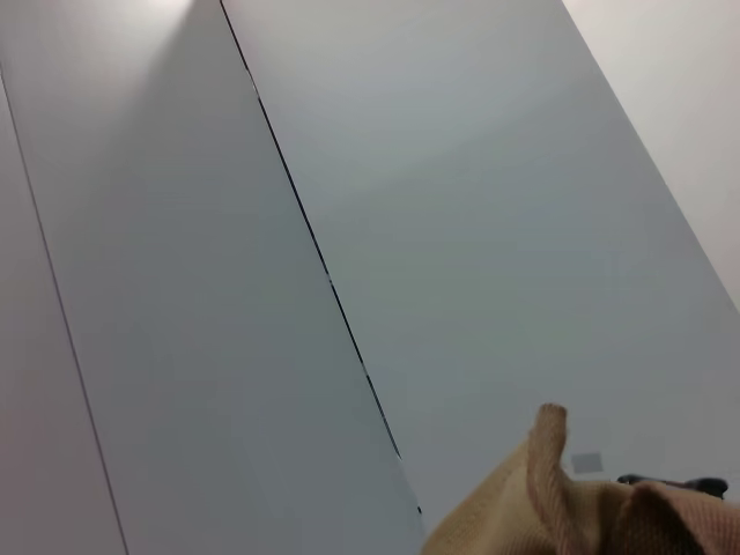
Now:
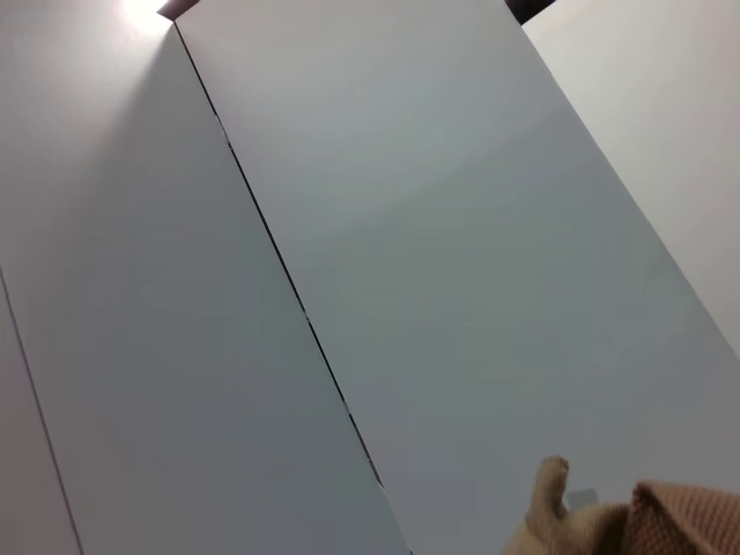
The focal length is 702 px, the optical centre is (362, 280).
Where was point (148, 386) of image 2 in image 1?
[174, 332]
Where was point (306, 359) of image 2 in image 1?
[326, 315]
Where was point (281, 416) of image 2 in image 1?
[300, 369]
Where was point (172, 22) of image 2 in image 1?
out of view
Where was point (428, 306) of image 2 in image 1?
[448, 270]
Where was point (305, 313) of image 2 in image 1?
[328, 276]
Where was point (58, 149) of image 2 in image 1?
[94, 97]
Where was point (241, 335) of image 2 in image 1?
[264, 289]
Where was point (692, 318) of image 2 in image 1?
[710, 294]
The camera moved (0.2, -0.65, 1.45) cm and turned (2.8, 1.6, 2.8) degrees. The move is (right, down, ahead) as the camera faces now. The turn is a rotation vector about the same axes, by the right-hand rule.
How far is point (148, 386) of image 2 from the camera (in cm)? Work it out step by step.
In image 1: (174, 332)
Lens distortion: small
Without the rotation = (174, 332) rotated by (-2.8, -1.6, -2.8) degrees = (155, 377)
Parallax in y = 377 - 386 = -9 px, too small to triangulate
Depth by eye ≈ 63.3 cm
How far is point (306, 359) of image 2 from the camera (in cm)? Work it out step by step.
In image 1: (326, 315)
Lens distortion: small
Without the rotation = (326, 315) rotated by (-2.8, -1.6, -2.8) degrees = (309, 352)
Parallax in y = 352 - 359 = -7 px, too small to triangulate
Depth by eye ≈ 88.2 cm
